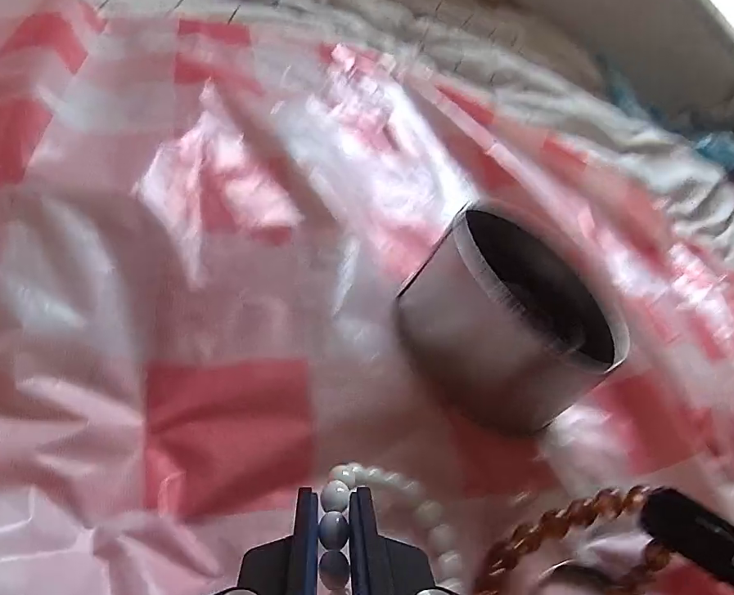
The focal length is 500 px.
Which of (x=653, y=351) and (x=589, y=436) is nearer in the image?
(x=589, y=436)

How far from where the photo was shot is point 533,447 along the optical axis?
205 millimetres

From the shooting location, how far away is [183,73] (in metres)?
0.251

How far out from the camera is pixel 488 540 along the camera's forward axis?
0.163 m

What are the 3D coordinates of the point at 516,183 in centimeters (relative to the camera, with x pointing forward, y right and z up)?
(35.5, 11.0, 8.6)

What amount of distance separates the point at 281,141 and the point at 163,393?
0.470 feet

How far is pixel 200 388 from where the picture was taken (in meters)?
0.159

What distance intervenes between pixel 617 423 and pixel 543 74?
63.9cm

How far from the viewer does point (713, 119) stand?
109.5 cm

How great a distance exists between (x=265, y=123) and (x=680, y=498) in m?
0.246

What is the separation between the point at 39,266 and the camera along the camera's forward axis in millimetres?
138

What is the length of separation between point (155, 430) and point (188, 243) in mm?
70

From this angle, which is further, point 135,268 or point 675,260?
point 675,260

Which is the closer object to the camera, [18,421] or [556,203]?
[18,421]

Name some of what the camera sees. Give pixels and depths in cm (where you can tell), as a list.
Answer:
- tin (508, 319): 18.0 cm
- white bead bracelet (441, 537)

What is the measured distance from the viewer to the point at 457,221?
0.687 feet

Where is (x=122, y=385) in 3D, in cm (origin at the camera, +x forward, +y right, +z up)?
(14.6, -7.8, -2.6)

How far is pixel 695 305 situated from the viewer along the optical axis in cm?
43.8
